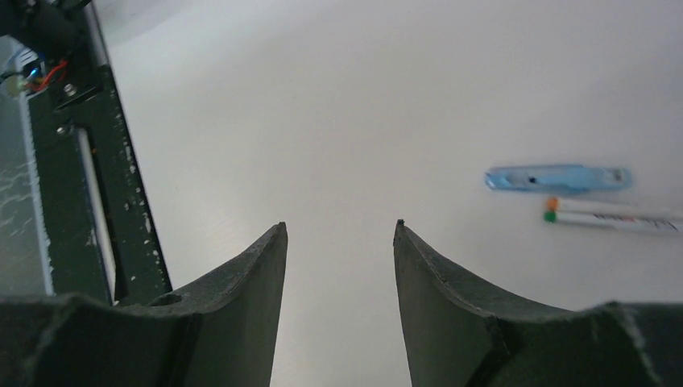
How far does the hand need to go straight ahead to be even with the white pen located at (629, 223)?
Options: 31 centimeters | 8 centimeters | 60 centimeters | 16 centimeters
8 centimeters

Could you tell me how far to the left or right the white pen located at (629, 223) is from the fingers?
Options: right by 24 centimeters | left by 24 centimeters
right by 24 centimeters

